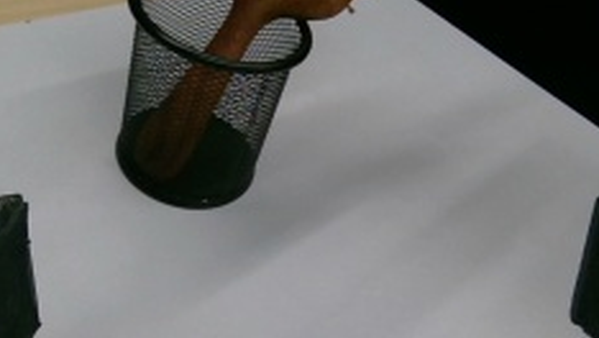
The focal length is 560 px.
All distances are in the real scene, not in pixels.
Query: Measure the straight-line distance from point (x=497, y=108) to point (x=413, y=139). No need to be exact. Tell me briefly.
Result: 5 inches or so.
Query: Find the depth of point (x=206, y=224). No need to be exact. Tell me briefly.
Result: Around 12 inches.
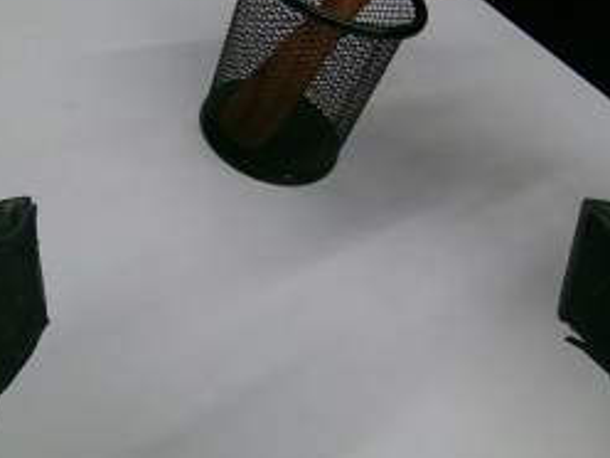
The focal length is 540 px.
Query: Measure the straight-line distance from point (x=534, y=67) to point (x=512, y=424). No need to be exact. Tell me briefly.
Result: 15 inches or so.
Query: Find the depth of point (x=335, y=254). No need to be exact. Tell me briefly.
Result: Around 11 inches.
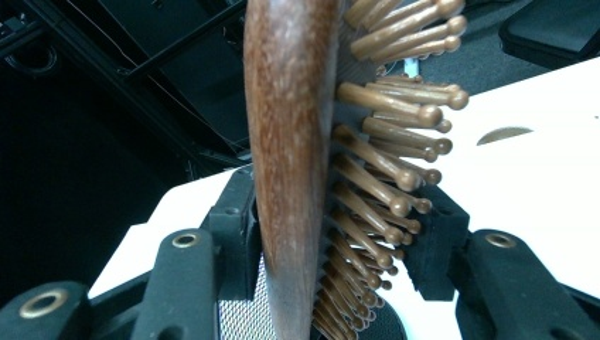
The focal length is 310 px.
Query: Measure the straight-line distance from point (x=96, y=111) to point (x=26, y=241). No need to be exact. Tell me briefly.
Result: 21 inches or so.
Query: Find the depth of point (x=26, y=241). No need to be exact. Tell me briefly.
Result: Around 40 inches.
